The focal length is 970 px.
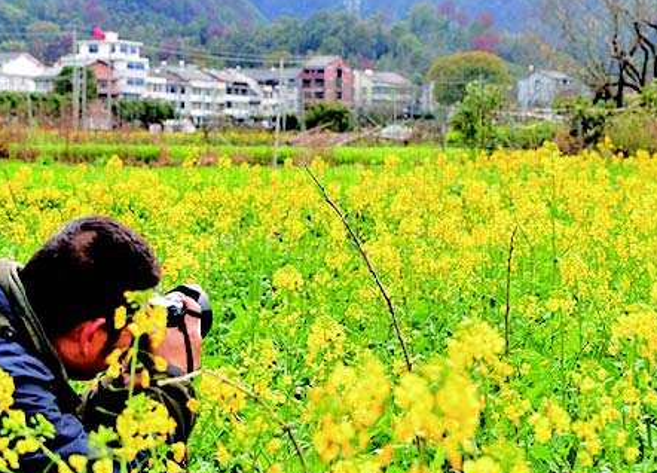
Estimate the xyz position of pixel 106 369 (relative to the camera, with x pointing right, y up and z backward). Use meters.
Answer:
(-0.52, -0.31, -2.37)

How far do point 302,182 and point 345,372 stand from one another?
6.92 m

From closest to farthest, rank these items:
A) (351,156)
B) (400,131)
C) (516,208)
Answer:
(516,208), (351,156), (400,131)

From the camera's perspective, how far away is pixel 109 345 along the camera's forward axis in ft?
7.70

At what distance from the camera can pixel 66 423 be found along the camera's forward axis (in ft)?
6.53

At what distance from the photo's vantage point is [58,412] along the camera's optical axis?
2014mm

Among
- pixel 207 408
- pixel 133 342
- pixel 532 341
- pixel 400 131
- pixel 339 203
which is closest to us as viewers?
pixel 133 342

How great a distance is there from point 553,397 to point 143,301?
6.84 ft

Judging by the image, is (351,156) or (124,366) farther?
(351,156)

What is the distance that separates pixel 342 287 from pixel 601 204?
3.24 meters

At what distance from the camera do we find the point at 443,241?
5696 millimetres

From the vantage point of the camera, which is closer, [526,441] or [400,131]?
[526,441]

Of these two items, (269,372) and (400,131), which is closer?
(269,372)

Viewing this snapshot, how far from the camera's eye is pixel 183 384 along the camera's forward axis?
2073 mm

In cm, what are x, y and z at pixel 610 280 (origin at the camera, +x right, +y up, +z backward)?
(129, -20, -437)

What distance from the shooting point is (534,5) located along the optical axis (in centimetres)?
4935

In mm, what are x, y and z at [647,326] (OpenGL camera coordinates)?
(707, -199, -2123)

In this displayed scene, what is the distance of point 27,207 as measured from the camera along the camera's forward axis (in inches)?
349

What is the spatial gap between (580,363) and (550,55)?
40079mm

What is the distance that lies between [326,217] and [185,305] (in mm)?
4792

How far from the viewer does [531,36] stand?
46.7 metres

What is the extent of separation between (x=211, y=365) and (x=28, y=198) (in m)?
5.22

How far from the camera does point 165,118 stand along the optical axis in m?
69.4
